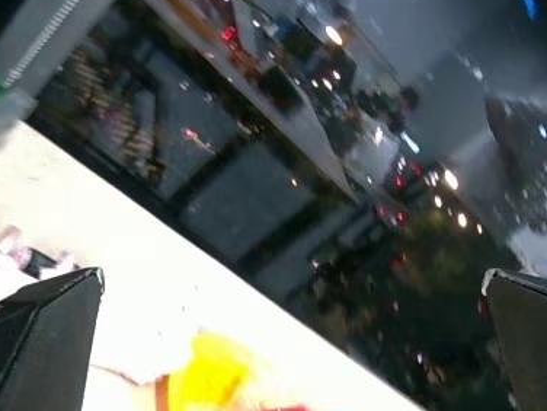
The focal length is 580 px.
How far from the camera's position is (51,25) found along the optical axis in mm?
601

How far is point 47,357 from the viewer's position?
0.076m

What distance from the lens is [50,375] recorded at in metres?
0.077

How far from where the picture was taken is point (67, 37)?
62.3cm

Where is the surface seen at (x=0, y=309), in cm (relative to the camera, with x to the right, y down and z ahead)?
(-3.8, 1.4, 7.7)

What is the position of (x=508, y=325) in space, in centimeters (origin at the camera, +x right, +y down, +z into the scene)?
(4.1, 2.1, 10.0)

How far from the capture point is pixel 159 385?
0.421 meters

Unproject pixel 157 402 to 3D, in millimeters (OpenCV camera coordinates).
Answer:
(-86, 146, 410)

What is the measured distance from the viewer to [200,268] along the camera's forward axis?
645 mm

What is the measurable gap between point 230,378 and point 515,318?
0.390 metres

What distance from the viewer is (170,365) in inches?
15.13

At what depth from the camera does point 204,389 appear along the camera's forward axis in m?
0.435

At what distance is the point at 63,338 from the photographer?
0.084 metres
